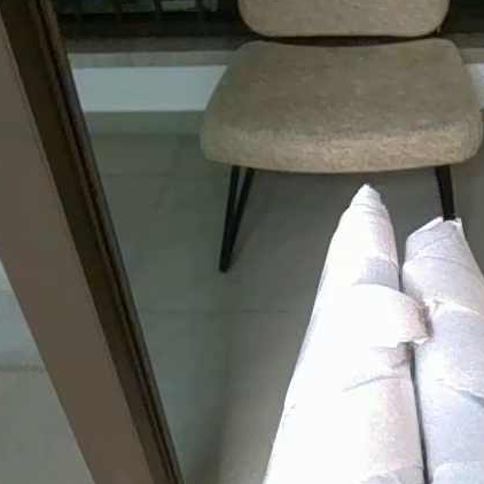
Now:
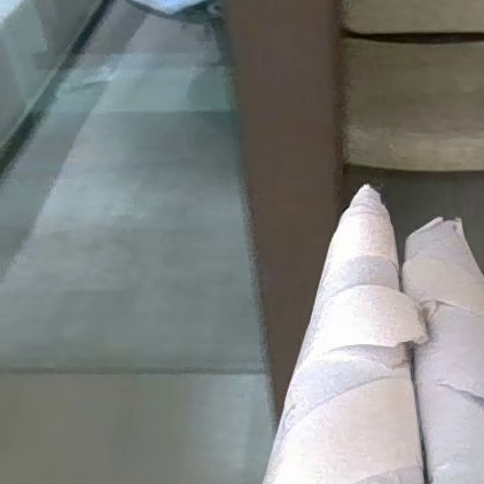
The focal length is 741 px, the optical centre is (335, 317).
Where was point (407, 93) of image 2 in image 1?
[300, 96]
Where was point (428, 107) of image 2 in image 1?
[317, 109]
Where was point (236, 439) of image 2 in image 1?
[40, 435]
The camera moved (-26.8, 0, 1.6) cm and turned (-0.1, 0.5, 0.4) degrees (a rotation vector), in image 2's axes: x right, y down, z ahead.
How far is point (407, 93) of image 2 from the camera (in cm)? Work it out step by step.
Match in image 1: (300, 96)
Lens distortion: small
Without the rotation = (300, 96) rotated by (0.1, -0.5, -0.4) degrees = (292, 95)
Disparity in x = 292 - 407 = -115 px
Pixels from centre = 292 - 335 = -43 px
Depth = (focal length · move right - pixels from centre · move ahead) / disparity = (741 · (-26.8) - (-43) · 1.6) / (-115) = (-19858.8 - (-68.8)) / (-115) = -19790 / (-115) = 172.1 cm
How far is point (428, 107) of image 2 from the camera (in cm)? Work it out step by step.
Match in image 1: (317, 109)
Lens distortion: small
Without the rotation = (317, 109) rotated by (0.1, -0.5, -0.4) degrees = (309, 108)
Disparity in x = 309 - 428 = -119 px
Pixels from centre = 309 - 335 = -26 px
Depth = (focal length · move right - pixels from centre · move ahead) / disparity = (741 · (-26.8) - (-26) · 1.6) / (-119) = (-19858.8 - (-41.6)) / (-119) = -19817.2 / (-119) = 166.5 cm
